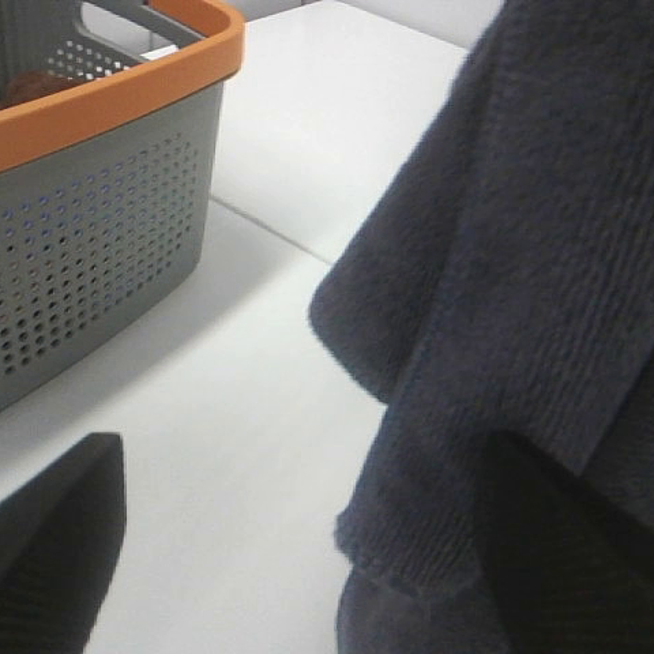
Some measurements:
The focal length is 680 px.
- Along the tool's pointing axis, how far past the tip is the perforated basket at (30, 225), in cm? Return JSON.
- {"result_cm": 24.3}
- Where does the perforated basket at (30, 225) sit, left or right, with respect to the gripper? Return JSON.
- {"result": "left"}
